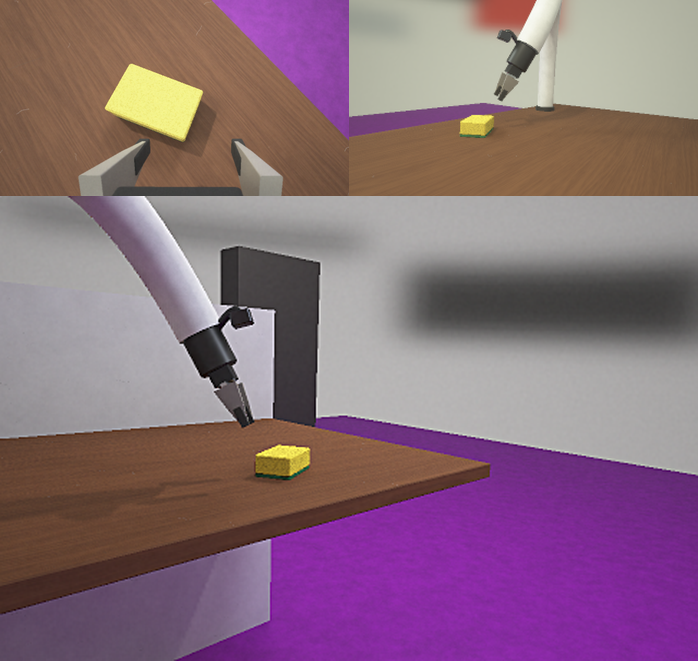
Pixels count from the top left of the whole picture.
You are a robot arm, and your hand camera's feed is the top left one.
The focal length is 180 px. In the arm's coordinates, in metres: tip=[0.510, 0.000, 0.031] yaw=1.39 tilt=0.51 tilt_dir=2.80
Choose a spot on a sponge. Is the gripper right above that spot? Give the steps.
Sponge: pixel (155, 102)
Going straight down, the gripper lands at: (188, 150)
Offset right in the image ≈ -0.042 m
Offset up in the image ≈ 0.052 m
Image right, in the arm's axes = (cos(yaw), sin(yaw)) = (cos(1.39), sin(1.39)) = (0.180, 0.984)
Image up, in the arm's axes = (-sin(yaw), cos(yaw)) = (-0.984, 0.180)
Move = offset right * image right + offset up * image up = -0.042 * (0.180, 0.984) + 0.052 * (-0.984, 0.180) = (-0.059, -0.032) m
New position = tip + move = (0.510, 0.000) + (-0.059, -0.032) = (0.451, -0.032) m
Length of the move = sqrt((-0.059)^2 + (-0.032)^2) = 0.067 m
Lined up (within 0.02 m)? 0.067 >= 0.02, so no
